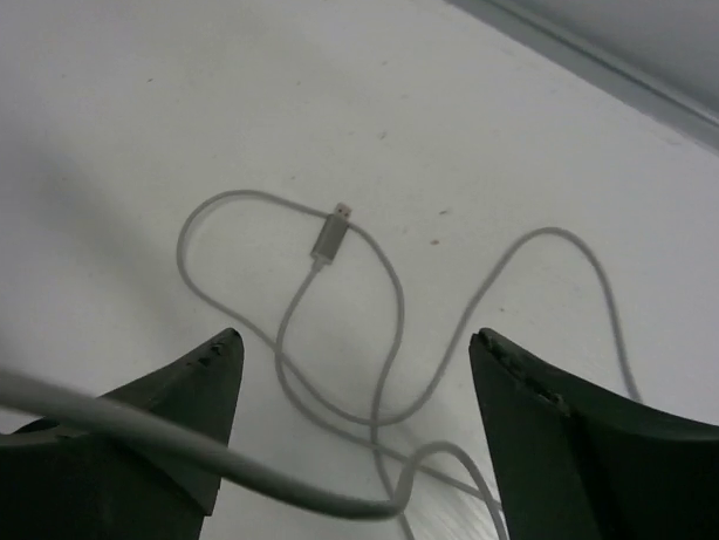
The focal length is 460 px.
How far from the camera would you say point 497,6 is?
45.0 cm

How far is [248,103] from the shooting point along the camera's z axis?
0.413 meters

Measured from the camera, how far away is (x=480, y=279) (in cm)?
33.4

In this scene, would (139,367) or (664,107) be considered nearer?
(139,367)

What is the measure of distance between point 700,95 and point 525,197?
20.4 cm

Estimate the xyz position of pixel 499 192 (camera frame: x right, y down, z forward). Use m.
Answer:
(0.109, -0.060, 0.358)

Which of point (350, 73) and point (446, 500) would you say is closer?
point (446, 500)

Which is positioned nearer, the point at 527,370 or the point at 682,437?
the point at 682,437

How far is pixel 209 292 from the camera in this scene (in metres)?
0.348

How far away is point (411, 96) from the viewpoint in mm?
401

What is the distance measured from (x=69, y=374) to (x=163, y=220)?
5.26 inches

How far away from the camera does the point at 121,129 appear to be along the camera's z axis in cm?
41.4

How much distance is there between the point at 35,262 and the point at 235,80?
0.762 ft

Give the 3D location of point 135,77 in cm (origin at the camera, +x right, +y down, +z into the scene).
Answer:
(-21.6, -18.4, 43.7)

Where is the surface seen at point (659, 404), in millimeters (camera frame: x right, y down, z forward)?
(193, 87, 291)

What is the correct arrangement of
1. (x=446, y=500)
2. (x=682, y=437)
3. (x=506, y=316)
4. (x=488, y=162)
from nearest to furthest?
1. (x=682, y=437)
2. (x=446, y=500)
3. (x=506, y=316)
4. (x=488, y=162)

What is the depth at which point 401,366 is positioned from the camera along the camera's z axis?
1.036 ft

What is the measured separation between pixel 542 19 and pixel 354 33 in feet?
0.616

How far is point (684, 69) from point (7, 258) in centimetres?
59.8

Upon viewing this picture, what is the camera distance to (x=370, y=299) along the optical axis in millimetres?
335

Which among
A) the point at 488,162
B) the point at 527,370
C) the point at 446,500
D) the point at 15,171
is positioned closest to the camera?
the point at 527,370

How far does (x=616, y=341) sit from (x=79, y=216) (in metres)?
0.428

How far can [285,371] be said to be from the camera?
1.052 feet
